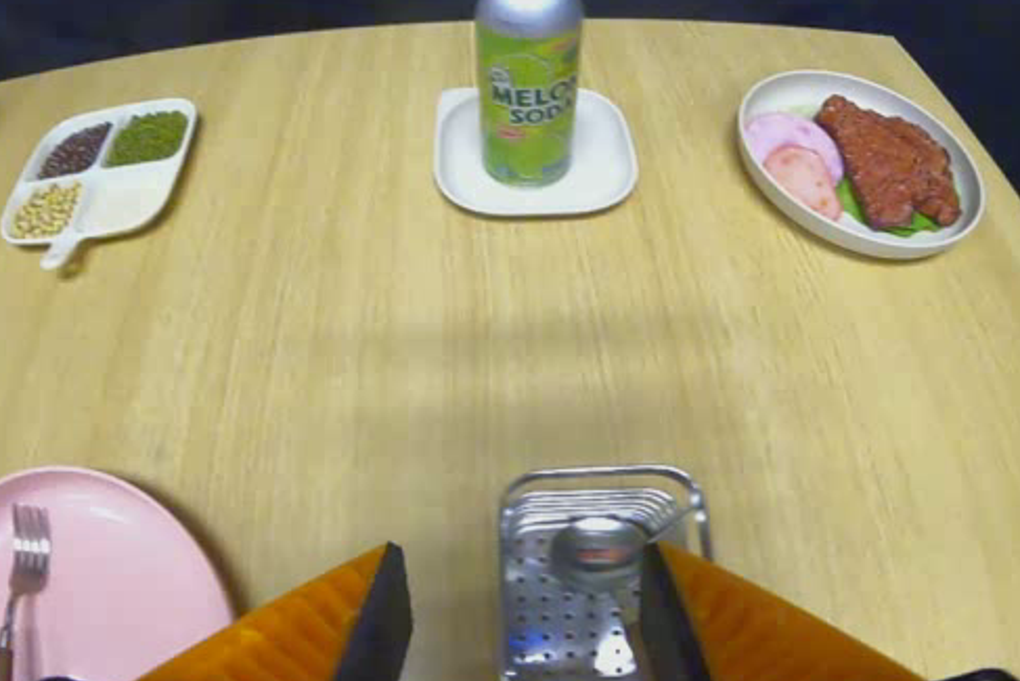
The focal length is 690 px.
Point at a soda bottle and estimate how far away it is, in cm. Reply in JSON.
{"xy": [528, 55], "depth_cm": 35.3}
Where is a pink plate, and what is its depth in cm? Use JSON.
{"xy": [122, 581], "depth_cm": 27.6}
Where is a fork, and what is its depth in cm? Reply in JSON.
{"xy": [24, 581], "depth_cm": 26.4}
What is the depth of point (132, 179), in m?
0.458
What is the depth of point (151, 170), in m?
0.462
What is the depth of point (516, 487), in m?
0.318
